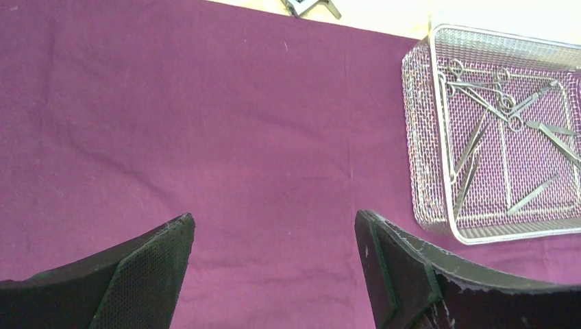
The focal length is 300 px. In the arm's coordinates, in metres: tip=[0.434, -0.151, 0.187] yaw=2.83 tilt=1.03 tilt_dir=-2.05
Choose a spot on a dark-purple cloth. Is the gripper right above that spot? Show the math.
Dark-purple cloth: pixel (208, 109)
Where the gripper would land: (240, 215)
Gap right in the picture ≈ -0.038 m
Gap up in the picture ≈ 0.109 m
Picture right, in the arm's axes = (cos(yaw), sin(yaw)) = (cos(2.83), sin(2.83)) = (-0.952, 0.307)
Picture up, in the arm's axes = (-sin(yaw), cos(yaw)) = (-0.307, -0.952)
Move = gap right · picture right + gap up · picture up = -0.038 · (-0.952, 0.307) + 0.109 · (-0.307, -0.952) = (0.003, -0.115) m
New position = tip + move = (0.434, -0.151) + (0.003, -0.115) = (0.437, -0.266) m
Distance to move = √(0.003² + (-0.115)²) = 0.115 m
Lined up (within 0.02 m)? 0.115 ≥ 0.02, so no
